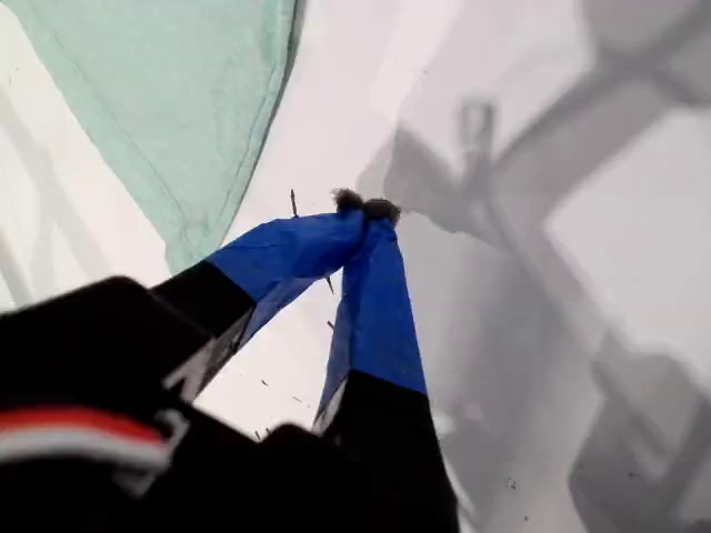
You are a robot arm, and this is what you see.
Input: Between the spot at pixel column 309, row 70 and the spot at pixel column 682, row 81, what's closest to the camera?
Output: the spot at pixel column 682, row 81
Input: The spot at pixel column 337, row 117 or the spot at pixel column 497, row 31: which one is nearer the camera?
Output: the spot at pixel column 497, row 31
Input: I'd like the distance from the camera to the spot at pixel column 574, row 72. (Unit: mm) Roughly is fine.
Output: approx. 123 millimeters
